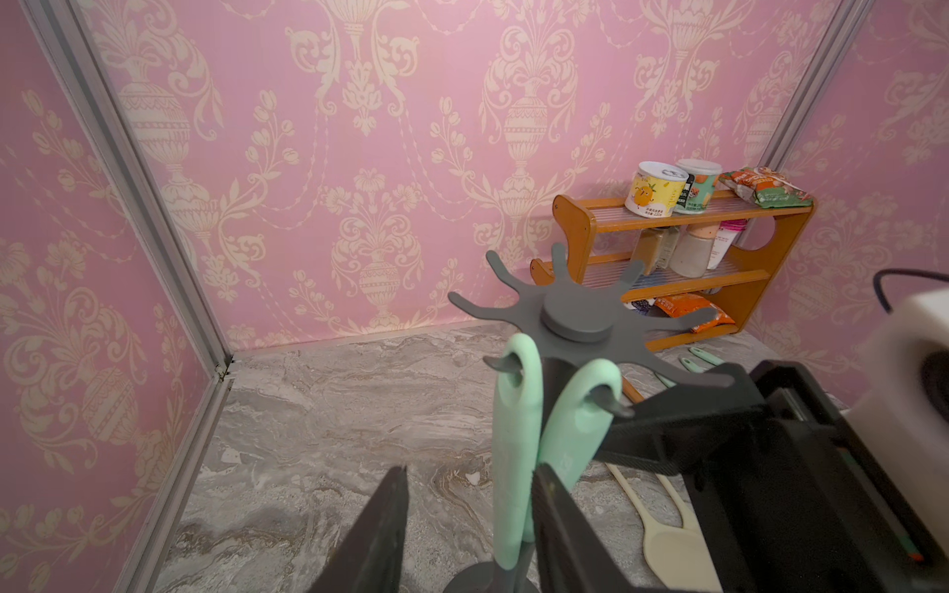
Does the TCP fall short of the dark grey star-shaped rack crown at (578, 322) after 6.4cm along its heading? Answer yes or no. No.
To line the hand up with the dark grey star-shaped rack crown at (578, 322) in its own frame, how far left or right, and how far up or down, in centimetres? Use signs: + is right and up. [3.9, 2.3]
